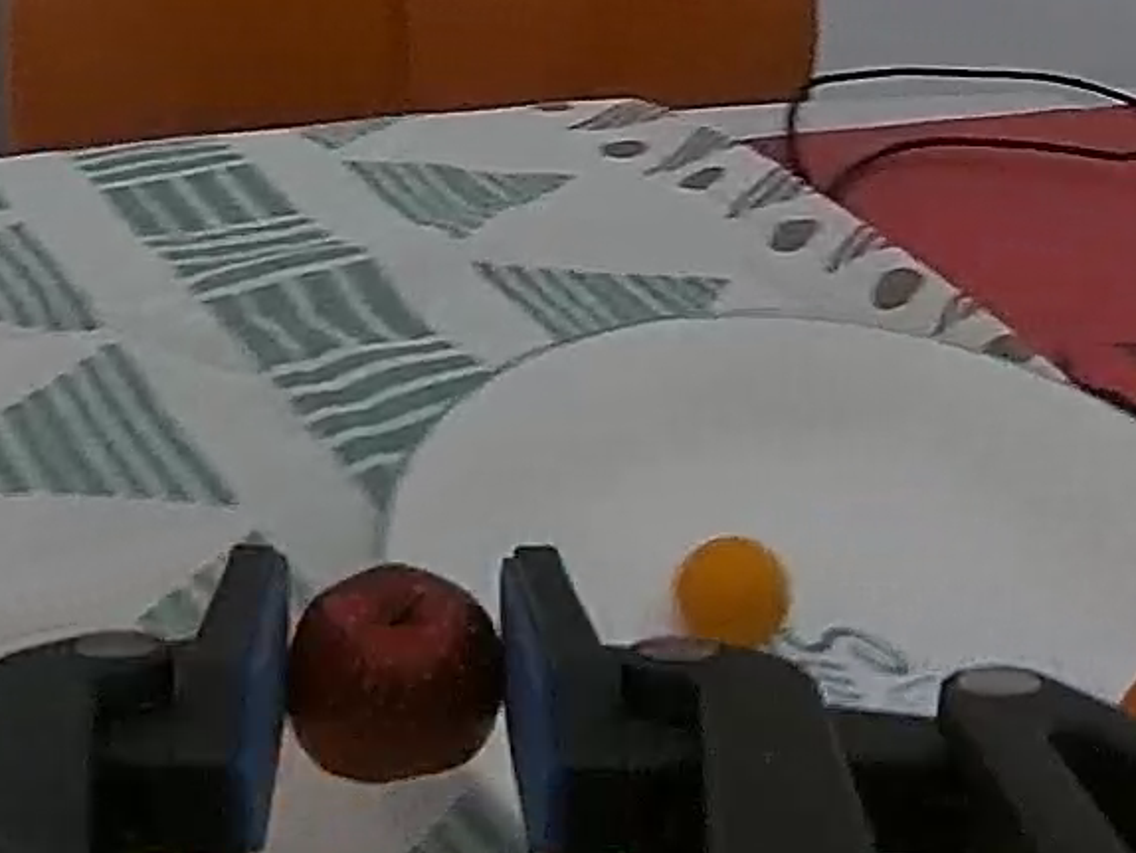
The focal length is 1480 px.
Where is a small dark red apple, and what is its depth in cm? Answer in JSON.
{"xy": [398, 658], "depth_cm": 12.4}
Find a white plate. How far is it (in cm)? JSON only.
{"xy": [948, 505], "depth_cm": 33.2}
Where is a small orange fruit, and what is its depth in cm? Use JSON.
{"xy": [729, 586], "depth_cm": 29.0}
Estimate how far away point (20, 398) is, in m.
0.36
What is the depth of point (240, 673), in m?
0.11
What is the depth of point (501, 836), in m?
0.25
